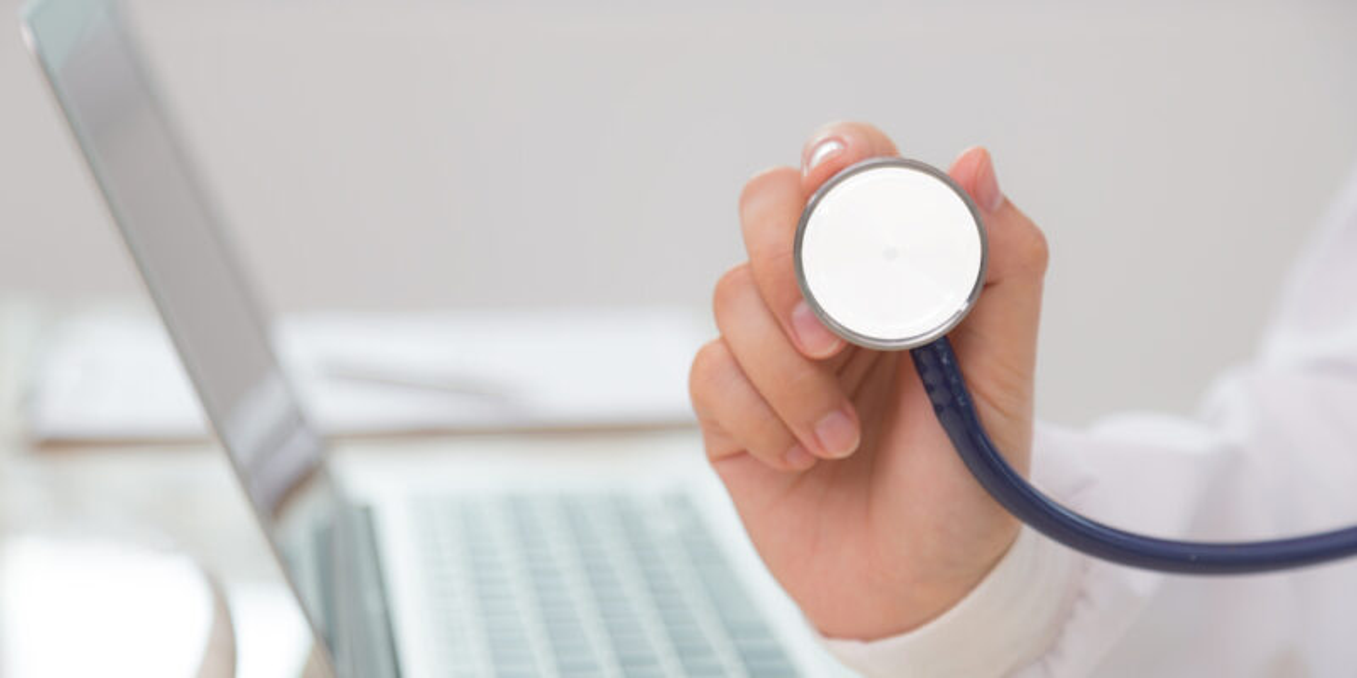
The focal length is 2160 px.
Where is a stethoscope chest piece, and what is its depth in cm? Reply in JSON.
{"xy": [891, 253], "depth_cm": 50.4}
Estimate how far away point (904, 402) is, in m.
0.595
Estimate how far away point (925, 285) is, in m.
0.507
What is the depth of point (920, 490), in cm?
58.8
